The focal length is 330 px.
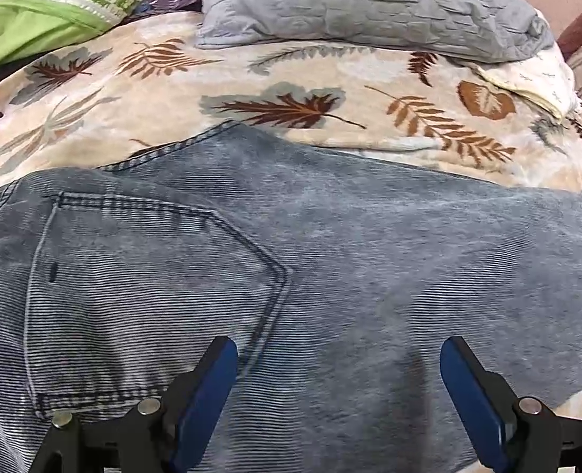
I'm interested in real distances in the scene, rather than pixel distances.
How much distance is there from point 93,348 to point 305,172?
16.4 cm

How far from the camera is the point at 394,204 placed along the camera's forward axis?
0.663 feet

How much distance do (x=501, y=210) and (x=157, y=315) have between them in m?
0.226

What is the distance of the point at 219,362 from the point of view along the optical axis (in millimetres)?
91

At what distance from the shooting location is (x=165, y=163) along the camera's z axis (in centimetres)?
20.9

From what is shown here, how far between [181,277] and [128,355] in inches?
1.75

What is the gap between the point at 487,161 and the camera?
277 millimetres

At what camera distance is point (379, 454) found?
0.336 ft

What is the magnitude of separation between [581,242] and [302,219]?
0.230 m

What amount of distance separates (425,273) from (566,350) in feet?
0.380

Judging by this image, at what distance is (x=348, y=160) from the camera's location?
0.755 ft

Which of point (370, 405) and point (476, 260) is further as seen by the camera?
point (476, 260)

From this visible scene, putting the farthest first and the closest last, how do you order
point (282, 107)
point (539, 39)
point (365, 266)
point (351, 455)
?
point (539, 39)
point (282, 107)
point (365, 266)
point (351, 455)

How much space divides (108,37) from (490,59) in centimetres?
69.2

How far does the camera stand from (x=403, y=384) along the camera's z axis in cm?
12.6

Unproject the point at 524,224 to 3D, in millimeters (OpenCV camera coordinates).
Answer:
(167, -11, 191)

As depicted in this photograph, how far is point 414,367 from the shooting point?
0.430ft

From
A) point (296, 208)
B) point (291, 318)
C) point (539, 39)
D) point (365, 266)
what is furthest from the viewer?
point (539, 39)

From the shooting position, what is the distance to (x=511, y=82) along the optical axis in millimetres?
443

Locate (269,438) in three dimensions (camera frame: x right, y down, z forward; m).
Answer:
(-0.010, 0.075, 0.105)

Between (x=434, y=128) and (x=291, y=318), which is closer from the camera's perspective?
(x=291, y=318)

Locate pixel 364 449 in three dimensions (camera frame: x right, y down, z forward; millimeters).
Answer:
(26, 83, 104)

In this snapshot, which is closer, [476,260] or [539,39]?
[476,260]
